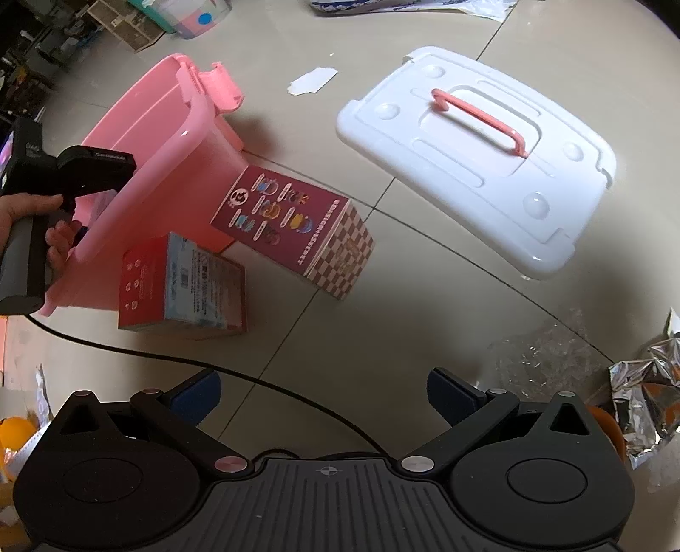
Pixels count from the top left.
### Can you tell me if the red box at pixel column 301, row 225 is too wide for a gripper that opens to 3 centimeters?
yes

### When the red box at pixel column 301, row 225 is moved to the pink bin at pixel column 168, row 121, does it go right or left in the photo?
left

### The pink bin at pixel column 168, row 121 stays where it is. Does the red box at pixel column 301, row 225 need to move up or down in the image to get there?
up

